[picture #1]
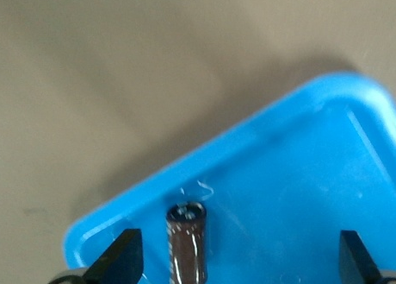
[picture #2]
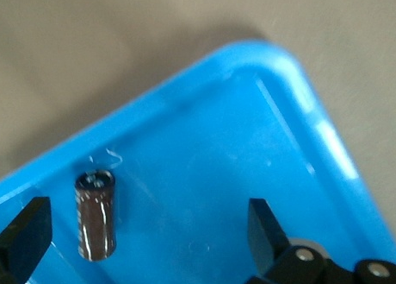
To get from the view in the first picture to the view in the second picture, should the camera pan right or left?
right

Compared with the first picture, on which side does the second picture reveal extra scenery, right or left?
right

